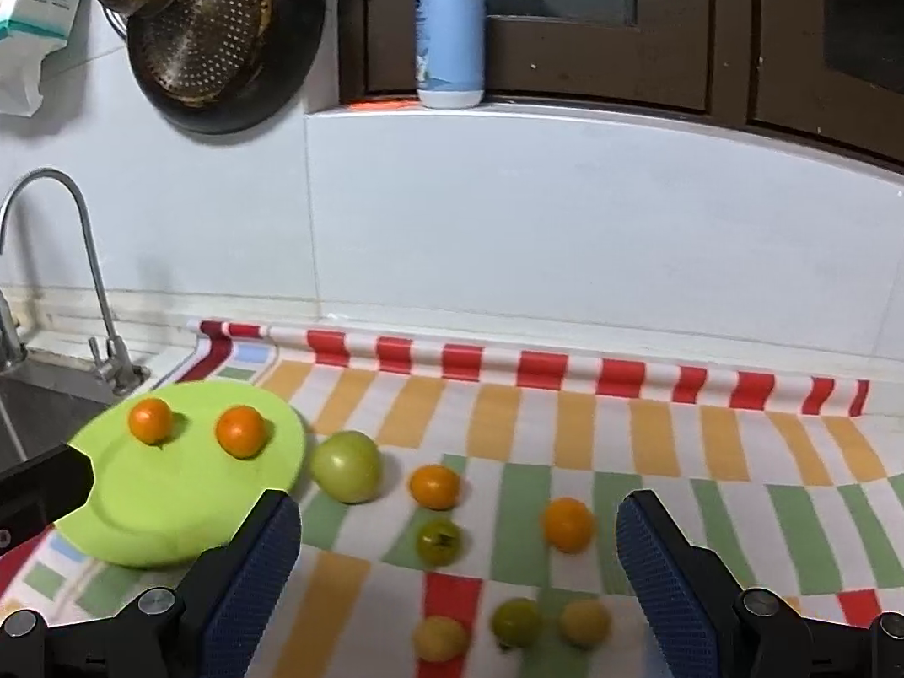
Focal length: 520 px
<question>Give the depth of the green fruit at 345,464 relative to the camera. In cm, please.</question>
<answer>33.2 cm</answer>
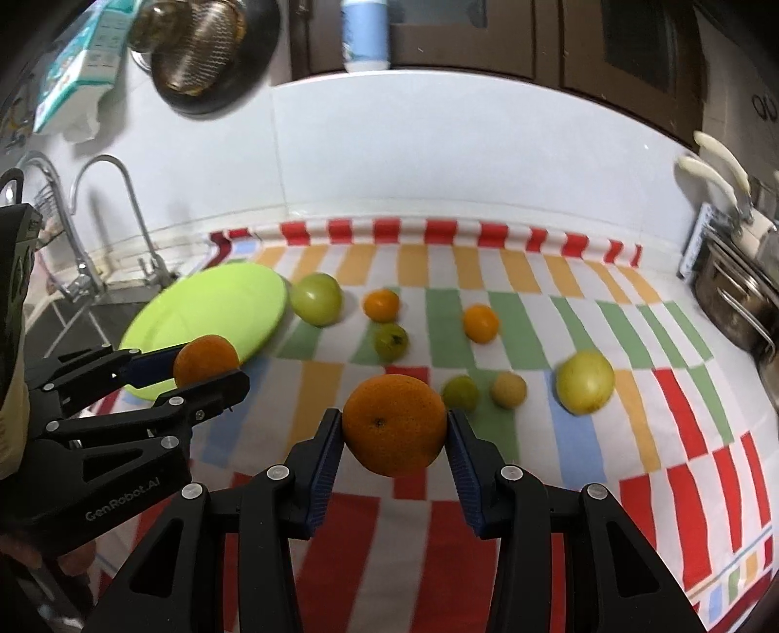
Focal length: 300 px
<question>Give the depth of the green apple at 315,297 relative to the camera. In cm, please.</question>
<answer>26.1 cm</answer>
